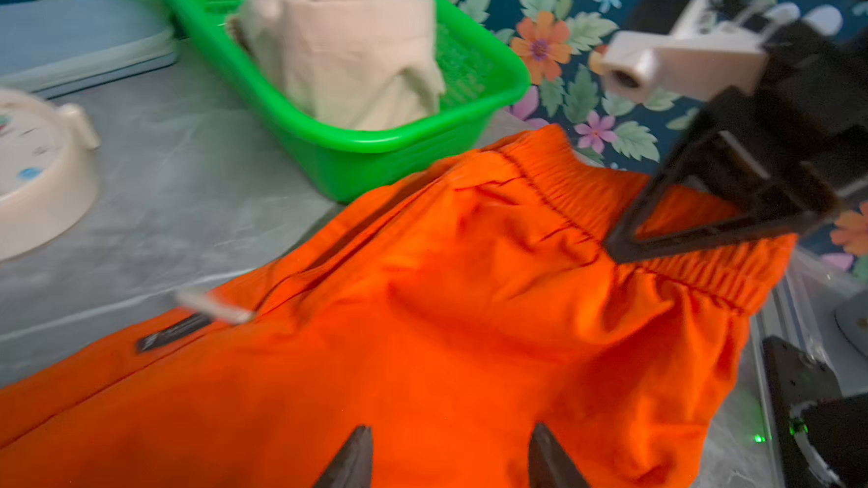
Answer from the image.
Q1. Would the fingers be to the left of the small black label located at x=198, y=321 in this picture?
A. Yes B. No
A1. B

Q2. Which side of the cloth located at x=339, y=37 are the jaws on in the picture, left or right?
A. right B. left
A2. A

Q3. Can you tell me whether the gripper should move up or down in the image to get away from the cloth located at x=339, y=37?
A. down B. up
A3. A

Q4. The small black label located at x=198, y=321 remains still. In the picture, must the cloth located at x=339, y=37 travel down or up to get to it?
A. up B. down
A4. B

